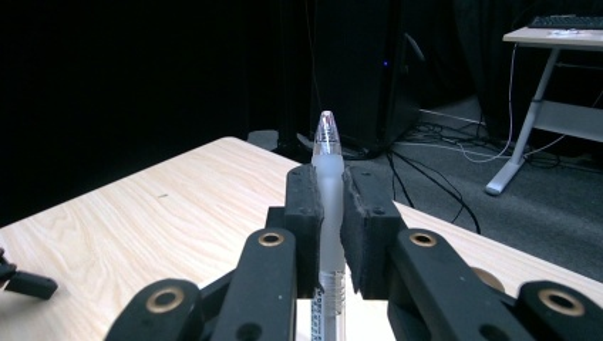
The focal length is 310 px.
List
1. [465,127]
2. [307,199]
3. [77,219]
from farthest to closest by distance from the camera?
1. [465,127]
2. [77,219]
3. [307,199]

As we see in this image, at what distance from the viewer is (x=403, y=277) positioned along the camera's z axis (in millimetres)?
66

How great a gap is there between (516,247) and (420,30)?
1.21m

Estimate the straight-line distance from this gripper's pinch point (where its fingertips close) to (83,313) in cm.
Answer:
34.7

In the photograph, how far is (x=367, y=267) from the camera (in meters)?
0.08

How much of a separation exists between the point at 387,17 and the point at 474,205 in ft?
3.20

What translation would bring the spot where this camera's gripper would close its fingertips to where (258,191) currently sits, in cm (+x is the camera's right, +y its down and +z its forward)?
(-7.9, 2.8, 39.6)

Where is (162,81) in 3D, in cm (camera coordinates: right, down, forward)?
(-50.6, -32.5, 112.8)

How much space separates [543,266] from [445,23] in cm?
198.5

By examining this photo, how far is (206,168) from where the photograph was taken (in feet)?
1.90

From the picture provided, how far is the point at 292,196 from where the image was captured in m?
0.08

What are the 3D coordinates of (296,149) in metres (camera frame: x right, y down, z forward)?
(-0.027, -0.122, 1.870)

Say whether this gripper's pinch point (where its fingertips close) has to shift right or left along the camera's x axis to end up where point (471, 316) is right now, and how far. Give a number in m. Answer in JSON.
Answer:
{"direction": "right", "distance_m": 0.018}

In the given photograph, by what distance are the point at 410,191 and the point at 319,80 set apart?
0.78m

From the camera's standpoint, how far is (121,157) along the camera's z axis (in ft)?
3.55

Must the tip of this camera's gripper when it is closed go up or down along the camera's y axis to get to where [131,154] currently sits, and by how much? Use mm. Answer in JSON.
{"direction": "up", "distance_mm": 64}

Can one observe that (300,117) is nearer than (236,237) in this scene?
No

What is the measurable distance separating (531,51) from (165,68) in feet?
5.87

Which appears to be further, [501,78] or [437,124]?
[437,124]

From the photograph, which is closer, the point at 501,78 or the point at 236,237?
the point at 236,237

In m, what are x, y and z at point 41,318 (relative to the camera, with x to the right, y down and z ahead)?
(-0.268, 0.154, 0.318)

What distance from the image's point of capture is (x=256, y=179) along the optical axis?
1.774 feet

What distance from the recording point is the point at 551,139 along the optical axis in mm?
1758

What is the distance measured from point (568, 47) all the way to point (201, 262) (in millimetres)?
1512

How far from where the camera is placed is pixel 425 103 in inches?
88.29

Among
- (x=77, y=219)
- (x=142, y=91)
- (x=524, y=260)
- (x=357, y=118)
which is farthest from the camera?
(x=357, y=118)

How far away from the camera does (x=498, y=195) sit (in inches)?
59.79
